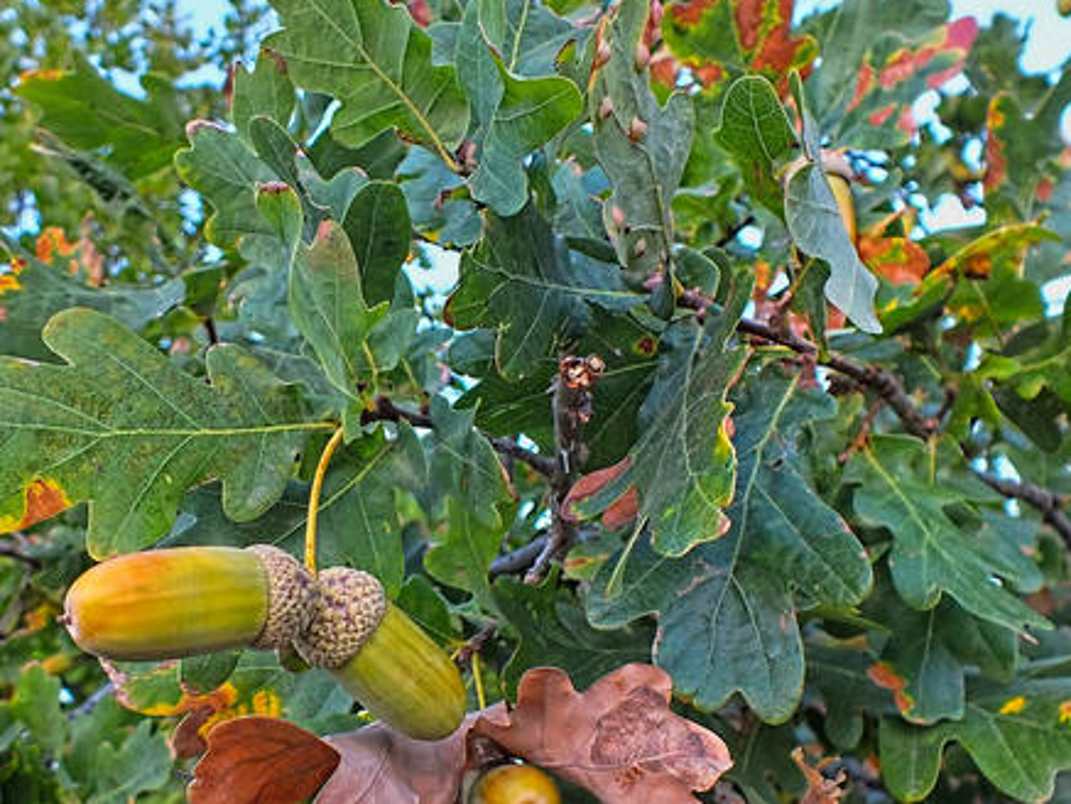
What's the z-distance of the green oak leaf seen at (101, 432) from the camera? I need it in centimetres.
Its depth is about 23.1 cm.
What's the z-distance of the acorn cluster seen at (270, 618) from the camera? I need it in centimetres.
Its depth is about 21.9 cm.
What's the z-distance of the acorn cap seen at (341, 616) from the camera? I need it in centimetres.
Its depth is about 22.3 cm.
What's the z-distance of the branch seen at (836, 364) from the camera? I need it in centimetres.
Its depth is about 28.1 cm.
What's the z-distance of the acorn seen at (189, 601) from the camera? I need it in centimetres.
Its depth is about 20.8 cm.
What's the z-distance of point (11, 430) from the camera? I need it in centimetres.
Its depth is about 22.3 cm.
